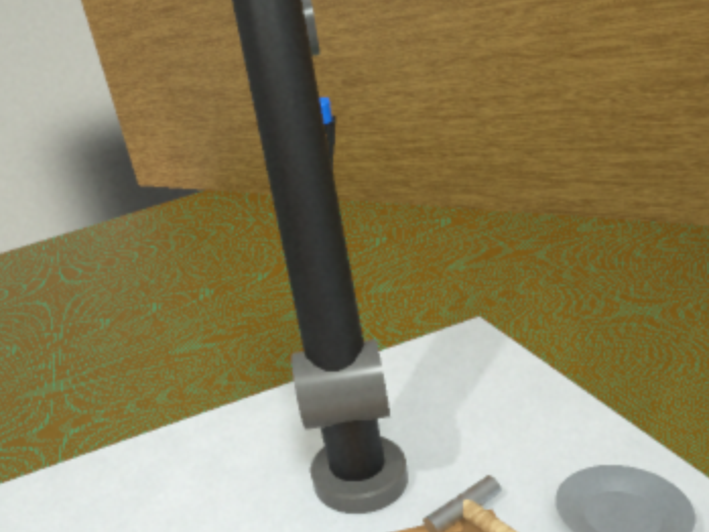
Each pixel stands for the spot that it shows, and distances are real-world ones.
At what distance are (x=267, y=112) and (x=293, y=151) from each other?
5.4 centimetres

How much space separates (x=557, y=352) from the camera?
2.467m

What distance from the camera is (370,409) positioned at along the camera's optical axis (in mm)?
859

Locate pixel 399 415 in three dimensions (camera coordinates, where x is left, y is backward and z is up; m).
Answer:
(-0.070, -1.096, -0.239)

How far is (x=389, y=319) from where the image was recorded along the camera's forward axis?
2.849 m

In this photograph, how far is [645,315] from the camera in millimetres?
2598

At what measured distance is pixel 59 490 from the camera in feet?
3.382

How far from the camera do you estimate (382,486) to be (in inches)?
35.63

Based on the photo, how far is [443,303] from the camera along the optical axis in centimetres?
290.3

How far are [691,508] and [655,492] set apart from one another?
4.6 cm

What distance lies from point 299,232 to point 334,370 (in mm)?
180

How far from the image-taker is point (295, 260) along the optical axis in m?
0.830

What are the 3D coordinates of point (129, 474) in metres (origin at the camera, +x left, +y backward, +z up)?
(0.365, -1.047, -0.340)

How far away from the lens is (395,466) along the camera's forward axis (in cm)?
93.8

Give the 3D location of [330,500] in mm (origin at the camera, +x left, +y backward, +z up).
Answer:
(32, -912, -320)
